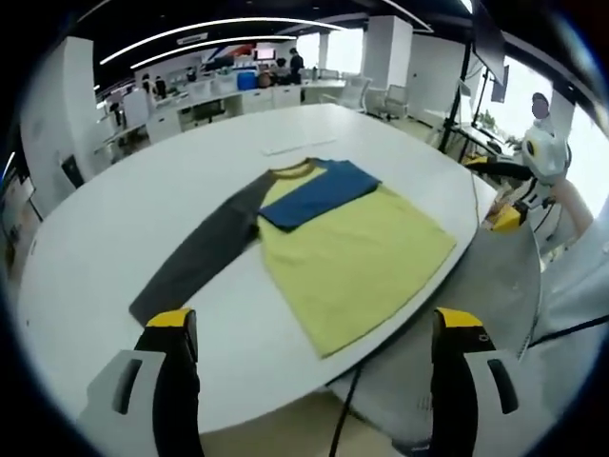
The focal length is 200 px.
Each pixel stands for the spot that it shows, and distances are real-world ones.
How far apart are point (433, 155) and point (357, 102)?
199.3 centimetres

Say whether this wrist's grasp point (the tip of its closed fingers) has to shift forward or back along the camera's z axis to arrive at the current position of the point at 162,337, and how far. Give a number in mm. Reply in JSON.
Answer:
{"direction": "back", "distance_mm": 63}

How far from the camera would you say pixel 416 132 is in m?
3.395

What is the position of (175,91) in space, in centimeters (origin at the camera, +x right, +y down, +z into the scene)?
(-339.6, -329.2, 321.7)

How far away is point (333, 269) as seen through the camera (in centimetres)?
32.0

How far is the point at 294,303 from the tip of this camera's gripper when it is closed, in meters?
0.166

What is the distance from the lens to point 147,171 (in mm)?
547

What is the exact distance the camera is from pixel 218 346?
8.60 inches

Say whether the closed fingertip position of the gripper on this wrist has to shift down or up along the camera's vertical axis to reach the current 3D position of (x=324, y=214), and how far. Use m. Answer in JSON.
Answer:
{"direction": "up", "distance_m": 0.074}

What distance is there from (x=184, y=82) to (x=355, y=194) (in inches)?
341.86

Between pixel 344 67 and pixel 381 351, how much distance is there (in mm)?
7351

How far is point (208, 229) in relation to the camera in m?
0.365

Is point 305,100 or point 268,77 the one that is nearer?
point 268,77

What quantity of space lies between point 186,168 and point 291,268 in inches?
20.31

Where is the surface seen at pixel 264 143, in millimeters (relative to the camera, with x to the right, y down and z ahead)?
(-180, -299, 669)

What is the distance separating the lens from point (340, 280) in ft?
1.004

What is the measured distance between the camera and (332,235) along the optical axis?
1.218ft

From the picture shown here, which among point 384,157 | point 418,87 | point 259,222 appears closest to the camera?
point 259,222

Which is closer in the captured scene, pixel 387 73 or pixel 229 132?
pixel 229 132

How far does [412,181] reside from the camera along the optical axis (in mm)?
539

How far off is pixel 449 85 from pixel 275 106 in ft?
13.344

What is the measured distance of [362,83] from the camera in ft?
6.758

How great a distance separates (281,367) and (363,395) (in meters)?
0.114

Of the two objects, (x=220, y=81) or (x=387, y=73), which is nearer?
(x=220, y=81)

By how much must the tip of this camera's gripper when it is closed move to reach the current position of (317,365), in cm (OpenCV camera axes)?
(0.7, 12.8, 9.0)

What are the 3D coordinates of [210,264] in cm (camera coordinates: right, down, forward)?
(-17.8, 6.5, 31.1)

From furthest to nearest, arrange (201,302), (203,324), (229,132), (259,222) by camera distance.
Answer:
(229,132) > (259,222) > (201,302) > (203,324)
